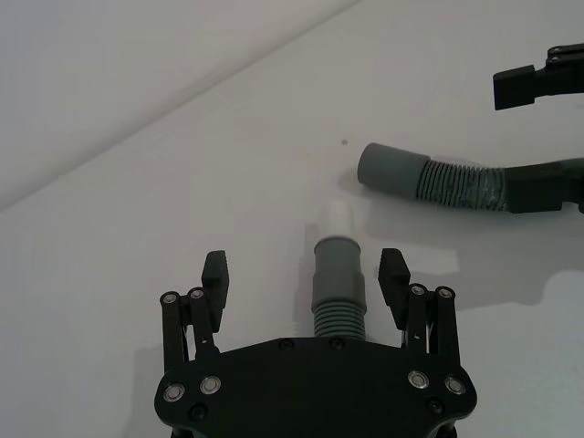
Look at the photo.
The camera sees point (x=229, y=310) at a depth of 6.4 inches.
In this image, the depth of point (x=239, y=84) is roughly 11.5 inches.
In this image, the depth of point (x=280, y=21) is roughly 14.3 inches.
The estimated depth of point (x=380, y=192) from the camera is 8.2 inches.
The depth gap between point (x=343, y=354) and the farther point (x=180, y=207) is 4.3 inches.
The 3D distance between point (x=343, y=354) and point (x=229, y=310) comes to 3.2 inches.
